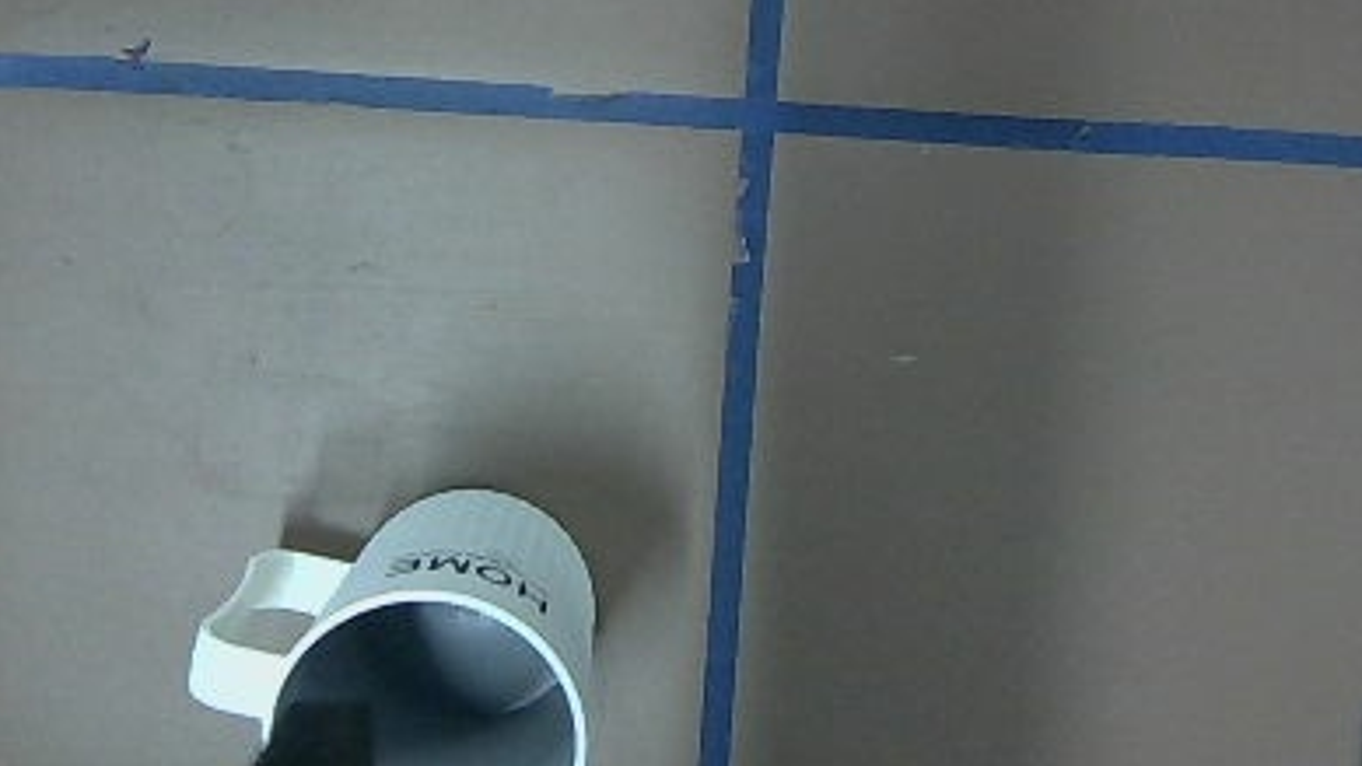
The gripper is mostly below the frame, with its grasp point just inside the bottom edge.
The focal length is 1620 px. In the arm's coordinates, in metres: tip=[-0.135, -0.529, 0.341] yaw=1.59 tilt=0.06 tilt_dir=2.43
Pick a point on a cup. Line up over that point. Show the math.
Cup: pixel (435, 641)
Going straight down, the gripper lands at: (735, 270)
Error right in the image ≈ -0.097 m
Error up in the image ≈ -0.116 m
Image right, in the arm's axes = (cos(yaw), sin(yaw)) = (cos(1.59), sin(1.59)) = (-0.019, 1.000)
Image up, in the arm's axes = (-sin(yaw), cos(yaw)) = (-1.000, -0.019)
Move = error right × image right + error up × image up = -0.097 × (-0.019, 1.000) + (-0.116) × (-1.000, -0.019) = (0.118, -0.095) m
Target = tip + move = (-0.135, -0.529) + (0.118, -0.095) = (-0.017, -0.624) m
Distance to move = √(0.118² + (-0.095)²) = 0.151 m
Lined up to begin with (within 0.02 m)? 0.151 ≥ 0.02, so no
